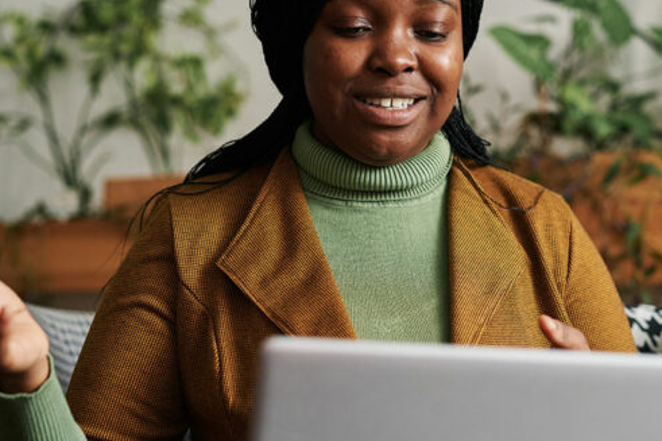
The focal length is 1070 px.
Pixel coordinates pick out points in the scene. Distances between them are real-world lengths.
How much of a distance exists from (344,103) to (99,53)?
2.17 m

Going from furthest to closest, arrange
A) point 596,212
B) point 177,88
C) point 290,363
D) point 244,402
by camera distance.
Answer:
point 177,88, point 596,212, point 244,402, point 290,363

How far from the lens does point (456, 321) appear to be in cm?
120

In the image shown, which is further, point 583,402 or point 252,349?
point 252,349

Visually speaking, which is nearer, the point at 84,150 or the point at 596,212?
the point at 596,212

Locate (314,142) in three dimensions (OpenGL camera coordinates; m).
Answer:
(-0.02, 0.10, -1.33)

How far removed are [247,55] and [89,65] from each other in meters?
0.51

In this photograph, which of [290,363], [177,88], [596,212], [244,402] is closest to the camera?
[290,363]

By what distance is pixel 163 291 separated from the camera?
124 cm

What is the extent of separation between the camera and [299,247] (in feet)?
4.10

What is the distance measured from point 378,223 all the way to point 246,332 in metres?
0.22

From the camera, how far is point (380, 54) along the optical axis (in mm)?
1198

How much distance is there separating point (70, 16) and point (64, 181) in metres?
0.51

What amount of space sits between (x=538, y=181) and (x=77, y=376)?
156 cm

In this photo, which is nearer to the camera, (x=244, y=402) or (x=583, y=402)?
(x=583, y=402)

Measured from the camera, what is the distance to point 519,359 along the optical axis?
659 mm

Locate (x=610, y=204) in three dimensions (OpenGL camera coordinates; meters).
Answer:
(0.65, 0.04, -2.46)

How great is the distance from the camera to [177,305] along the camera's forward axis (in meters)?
1.23

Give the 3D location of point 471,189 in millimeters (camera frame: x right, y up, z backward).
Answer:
(178, 39, -1351)

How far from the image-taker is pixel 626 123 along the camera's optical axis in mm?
2500

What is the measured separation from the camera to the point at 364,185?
1.31 metres

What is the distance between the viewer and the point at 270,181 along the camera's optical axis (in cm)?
133

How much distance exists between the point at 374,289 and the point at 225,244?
0.18 metres
